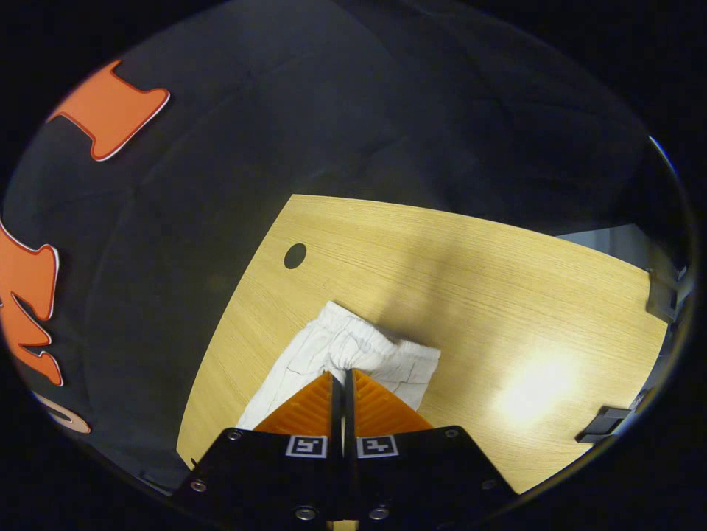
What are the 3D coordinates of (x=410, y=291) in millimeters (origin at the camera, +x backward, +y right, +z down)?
(-265, 66, 34)

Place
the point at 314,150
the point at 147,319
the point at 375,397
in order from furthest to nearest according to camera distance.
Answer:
the point at 314,150, the point at 147,319, the point at 375,397

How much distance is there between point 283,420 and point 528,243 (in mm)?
280

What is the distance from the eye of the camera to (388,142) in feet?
1.423

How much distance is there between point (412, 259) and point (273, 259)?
240 mm

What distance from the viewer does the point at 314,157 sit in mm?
407

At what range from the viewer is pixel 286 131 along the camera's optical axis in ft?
1.078

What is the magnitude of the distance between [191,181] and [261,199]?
13.1 centimetres

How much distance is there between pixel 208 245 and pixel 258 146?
19.4cm

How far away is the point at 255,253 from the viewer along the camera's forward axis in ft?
1.390

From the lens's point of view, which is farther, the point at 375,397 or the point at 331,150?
the point at 331,150

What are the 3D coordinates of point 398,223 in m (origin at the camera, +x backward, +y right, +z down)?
(-0.317, 0.063, -0.066)

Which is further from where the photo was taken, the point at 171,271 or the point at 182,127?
the point at 171,271

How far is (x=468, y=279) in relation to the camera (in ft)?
0.770

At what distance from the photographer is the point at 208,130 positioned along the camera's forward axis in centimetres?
22.7

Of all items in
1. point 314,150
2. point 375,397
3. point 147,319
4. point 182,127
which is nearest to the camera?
point 375,397

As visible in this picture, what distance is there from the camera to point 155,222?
9.03 inches

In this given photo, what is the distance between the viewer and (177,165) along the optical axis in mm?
221

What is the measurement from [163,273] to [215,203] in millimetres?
145

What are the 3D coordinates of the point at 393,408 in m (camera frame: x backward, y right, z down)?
(-0.089, 0.020, 0.074)

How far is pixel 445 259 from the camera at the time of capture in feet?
0.851

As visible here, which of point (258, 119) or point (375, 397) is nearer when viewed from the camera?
point (375, 397)

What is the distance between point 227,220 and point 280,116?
0.216 m
